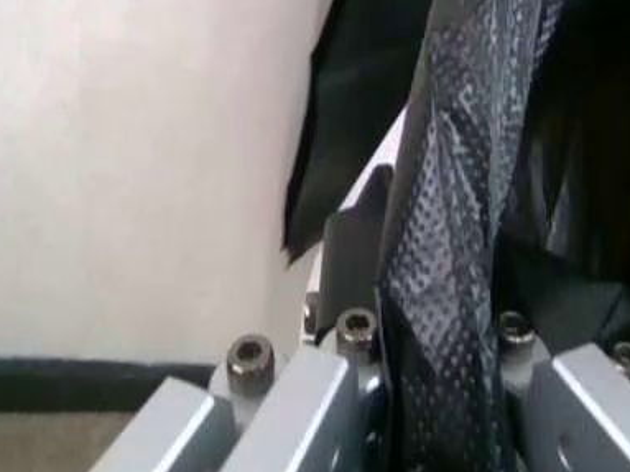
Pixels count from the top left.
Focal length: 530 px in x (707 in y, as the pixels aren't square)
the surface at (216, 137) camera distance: 36 centimeters
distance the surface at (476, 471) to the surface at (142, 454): 5 centimeters
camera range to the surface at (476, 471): 9 centimeters
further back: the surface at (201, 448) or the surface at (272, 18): the surface at (272, 18)
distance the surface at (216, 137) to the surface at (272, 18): 8 centimeters
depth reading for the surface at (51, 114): 34 centimeters
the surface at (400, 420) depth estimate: 9 centimeters
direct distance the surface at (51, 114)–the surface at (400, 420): 32 centimeters
